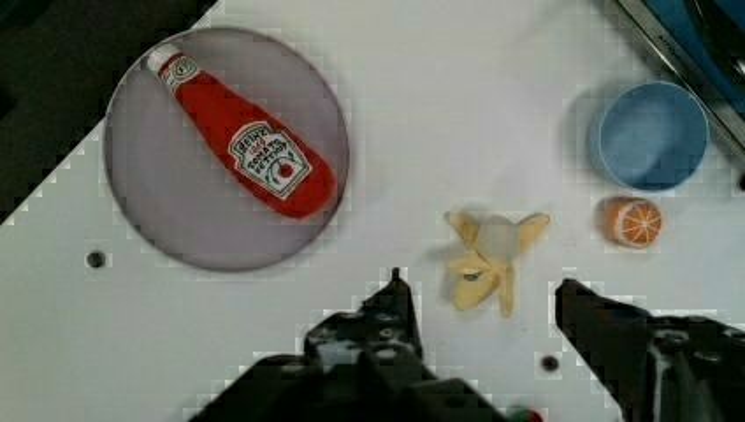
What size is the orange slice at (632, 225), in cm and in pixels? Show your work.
Physical span: about 4.9 cm
Edges: (632, 197), (632, 247)
Span in the image = 247 - 197 = 50 px
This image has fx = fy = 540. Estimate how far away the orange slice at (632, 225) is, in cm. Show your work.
Distance from the camera = focal length * physical span / span in the image = 540 * 4.9 / 50 = 52.9 cm
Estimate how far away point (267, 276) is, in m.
0.560
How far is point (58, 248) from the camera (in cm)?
55.1
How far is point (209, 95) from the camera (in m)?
0.505
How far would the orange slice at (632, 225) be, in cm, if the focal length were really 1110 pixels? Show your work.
Distance from the camera = focal length * physical span / span in the image = 1110 * 4.9 / 50 = 108.8 cm
